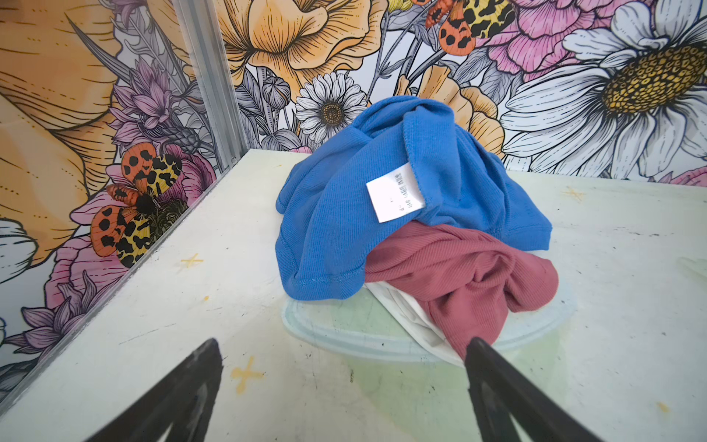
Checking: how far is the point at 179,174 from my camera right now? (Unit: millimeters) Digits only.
375
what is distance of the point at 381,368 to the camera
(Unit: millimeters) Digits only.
189
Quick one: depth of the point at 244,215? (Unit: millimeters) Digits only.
318
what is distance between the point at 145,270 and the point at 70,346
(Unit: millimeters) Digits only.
73
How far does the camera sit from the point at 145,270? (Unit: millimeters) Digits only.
254
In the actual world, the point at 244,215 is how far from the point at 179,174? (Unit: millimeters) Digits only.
146
